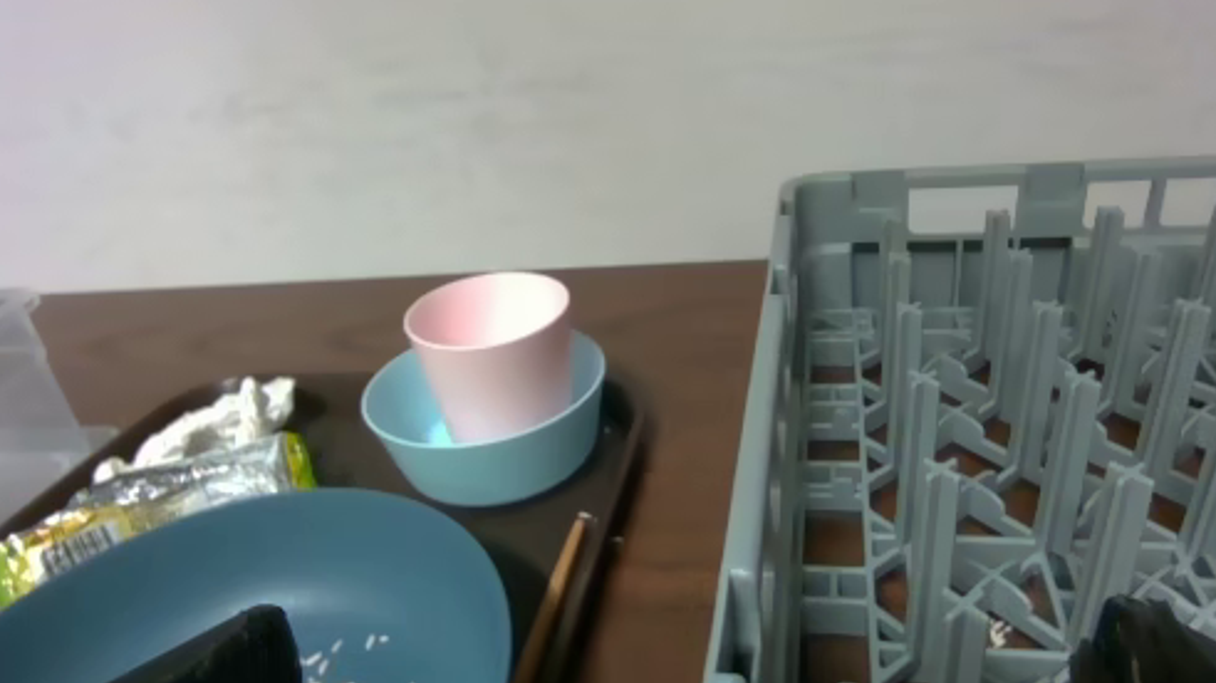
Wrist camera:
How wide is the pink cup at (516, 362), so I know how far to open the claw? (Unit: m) Somewhere near 0.065m.
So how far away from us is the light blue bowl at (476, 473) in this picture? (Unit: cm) Close to 36.0cm.
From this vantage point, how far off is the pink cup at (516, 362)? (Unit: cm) It's 34.7cm away.
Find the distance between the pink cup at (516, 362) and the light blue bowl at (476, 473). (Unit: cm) I'd say 5.5cm.
